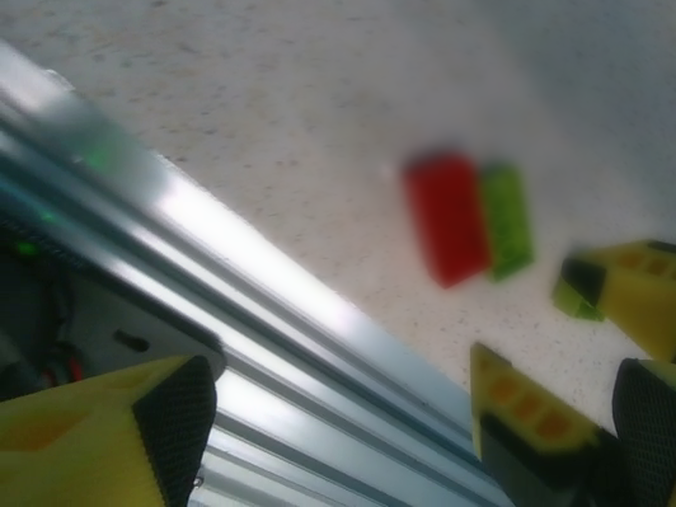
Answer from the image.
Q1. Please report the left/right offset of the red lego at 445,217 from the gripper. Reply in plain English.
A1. It comes to 0.015 meters to the right.

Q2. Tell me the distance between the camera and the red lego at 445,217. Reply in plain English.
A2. About 0.250 meters from the camera.

